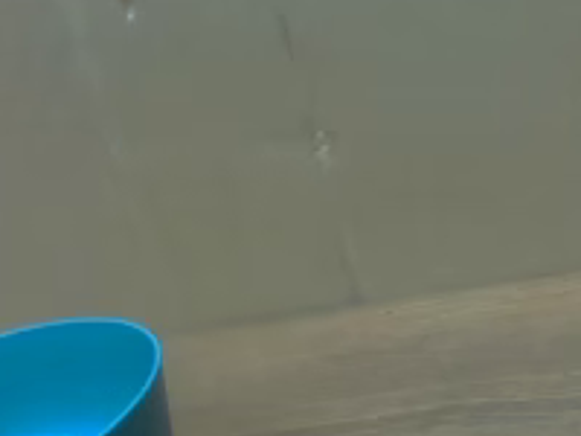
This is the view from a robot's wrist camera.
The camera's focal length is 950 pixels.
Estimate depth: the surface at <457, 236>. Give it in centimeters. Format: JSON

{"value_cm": 62.4}

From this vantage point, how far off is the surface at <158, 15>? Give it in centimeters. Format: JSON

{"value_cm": 63.2}

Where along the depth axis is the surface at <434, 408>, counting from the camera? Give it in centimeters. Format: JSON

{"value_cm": 50.0}

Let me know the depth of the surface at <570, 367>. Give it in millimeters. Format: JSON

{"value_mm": 496}

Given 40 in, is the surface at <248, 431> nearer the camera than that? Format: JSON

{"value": true}

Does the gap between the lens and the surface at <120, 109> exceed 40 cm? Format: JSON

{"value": true}

